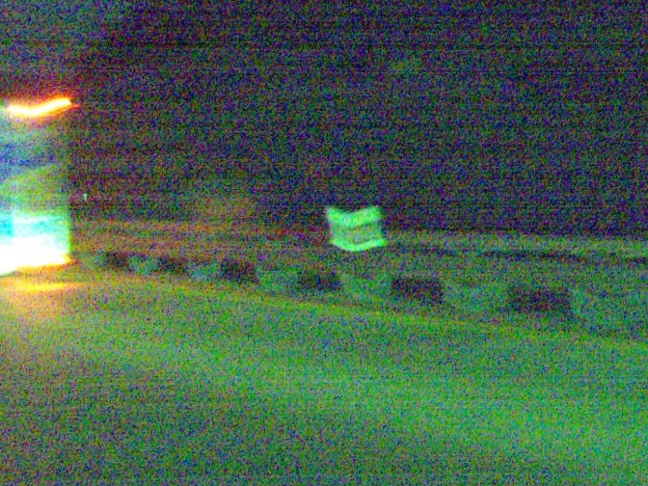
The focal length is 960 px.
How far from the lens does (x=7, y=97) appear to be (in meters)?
14.3

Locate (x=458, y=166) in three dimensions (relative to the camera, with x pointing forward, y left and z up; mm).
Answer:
(73398, -10461, 5705)

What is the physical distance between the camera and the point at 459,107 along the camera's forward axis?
73.8m

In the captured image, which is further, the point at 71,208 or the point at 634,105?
the point at 634,105

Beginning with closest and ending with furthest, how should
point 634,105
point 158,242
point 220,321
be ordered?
point 220,321 → point 158,242 → point 634,105

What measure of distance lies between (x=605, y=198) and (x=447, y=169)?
16109 millimetres

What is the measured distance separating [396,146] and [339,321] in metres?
68.7

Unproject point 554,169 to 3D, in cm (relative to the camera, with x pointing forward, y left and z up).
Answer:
(6546, -1614, 499)

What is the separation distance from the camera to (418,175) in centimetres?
7756

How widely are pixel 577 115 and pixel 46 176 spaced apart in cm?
5394

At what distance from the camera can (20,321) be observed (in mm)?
12224

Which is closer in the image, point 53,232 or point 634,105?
point 53,232

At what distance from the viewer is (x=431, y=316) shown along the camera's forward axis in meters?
11.1

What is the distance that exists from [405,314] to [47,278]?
5.99 meters

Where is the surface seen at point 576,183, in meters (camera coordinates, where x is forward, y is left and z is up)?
(63.80, -17.24, 3.90)

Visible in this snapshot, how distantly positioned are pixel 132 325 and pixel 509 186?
2365 inches

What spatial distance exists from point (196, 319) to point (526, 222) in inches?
2282

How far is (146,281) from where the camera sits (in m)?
16.5

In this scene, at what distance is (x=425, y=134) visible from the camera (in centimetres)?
7749

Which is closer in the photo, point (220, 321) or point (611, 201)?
point (220, 321)

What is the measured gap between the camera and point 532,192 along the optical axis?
6760 cm

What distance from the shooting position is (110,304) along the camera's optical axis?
1413 cm

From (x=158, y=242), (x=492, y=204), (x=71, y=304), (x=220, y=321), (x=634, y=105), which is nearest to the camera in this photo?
(x=220, y=321)
